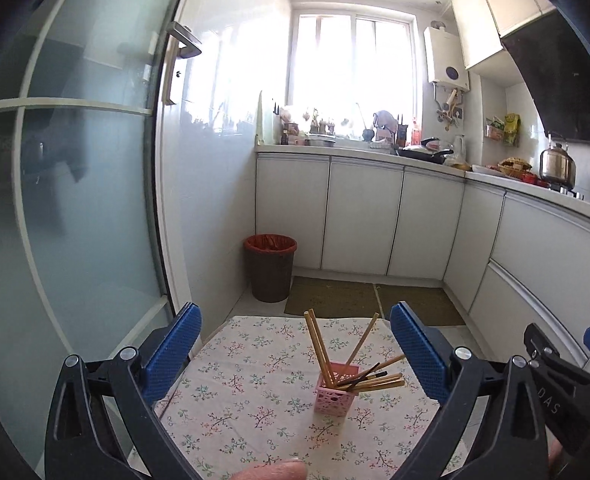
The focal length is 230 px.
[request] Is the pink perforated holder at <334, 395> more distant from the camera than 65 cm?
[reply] nope
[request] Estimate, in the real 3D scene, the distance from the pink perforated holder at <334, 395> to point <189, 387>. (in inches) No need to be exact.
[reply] I get 12 in.
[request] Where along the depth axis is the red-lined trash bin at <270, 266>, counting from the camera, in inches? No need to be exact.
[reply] Its depth is about 43 in.
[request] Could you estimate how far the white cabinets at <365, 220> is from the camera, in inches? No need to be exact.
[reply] Depth: 48 in.
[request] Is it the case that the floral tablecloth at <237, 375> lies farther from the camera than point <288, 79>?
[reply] nope
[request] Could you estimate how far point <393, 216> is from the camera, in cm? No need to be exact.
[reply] The depth is 119 cm.
